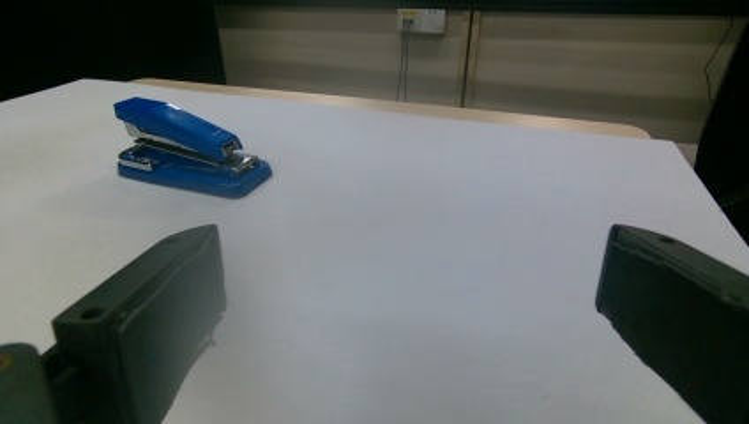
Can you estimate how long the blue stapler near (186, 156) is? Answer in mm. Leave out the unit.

122

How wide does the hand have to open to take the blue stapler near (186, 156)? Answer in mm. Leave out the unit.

58

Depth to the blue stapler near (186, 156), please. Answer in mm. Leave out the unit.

306

